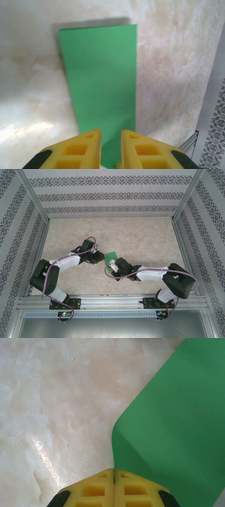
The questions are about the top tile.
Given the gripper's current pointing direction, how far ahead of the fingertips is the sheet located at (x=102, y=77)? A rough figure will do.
7 centimeters.
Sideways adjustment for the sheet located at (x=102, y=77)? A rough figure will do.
Left by 1 centimeter.
